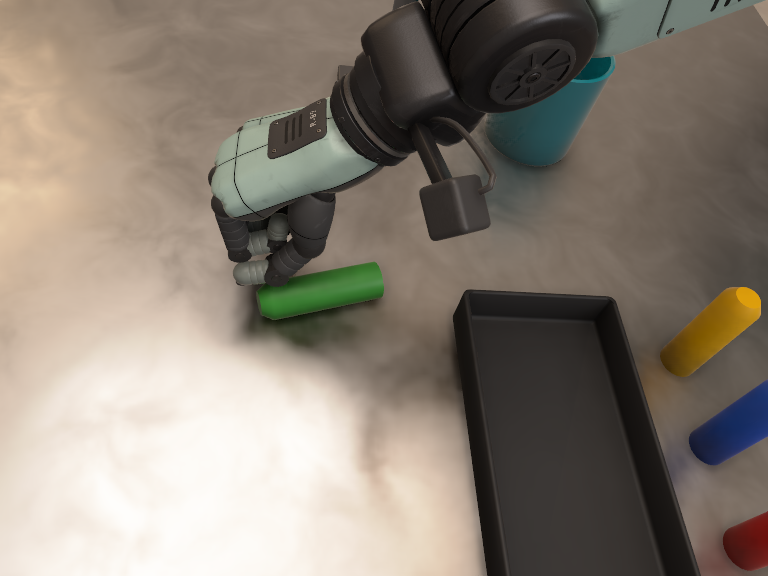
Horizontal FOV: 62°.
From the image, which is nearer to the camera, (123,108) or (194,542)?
(194,542)

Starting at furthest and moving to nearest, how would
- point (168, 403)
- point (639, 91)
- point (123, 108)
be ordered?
point (639, 91) > point (123, 108) > point (168, 403)

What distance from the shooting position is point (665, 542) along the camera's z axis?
402 millimetres

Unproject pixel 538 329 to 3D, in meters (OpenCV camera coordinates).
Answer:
(0.119, 0.032, 0.492)

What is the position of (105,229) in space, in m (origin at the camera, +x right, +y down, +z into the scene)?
(-0.212, -0.044, 0.484)

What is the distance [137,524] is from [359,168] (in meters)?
0.244

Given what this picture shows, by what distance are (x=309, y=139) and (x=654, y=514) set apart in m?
0.323

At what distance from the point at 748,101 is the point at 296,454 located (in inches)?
25.72

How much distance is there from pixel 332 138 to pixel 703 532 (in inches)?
13.86

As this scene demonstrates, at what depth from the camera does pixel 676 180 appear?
0.627m

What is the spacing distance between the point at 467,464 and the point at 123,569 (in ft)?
0.710

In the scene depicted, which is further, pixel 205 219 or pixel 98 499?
pixel 205 219

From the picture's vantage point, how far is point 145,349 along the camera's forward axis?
43.4 cm

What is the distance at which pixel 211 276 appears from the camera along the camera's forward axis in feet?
1.562

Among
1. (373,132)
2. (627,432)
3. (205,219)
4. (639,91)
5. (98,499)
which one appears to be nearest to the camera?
(373,132)

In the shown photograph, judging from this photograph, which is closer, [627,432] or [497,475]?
[497,475]

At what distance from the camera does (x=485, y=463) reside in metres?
0.397

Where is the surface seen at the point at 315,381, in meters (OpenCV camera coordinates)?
(-0.047, 0.065, 0.441)

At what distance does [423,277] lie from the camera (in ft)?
1.667

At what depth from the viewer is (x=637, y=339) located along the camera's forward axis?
0.508m

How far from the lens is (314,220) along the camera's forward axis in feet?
1.274

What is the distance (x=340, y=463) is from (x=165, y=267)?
0.196 m

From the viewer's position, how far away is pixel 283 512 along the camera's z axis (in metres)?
0.388
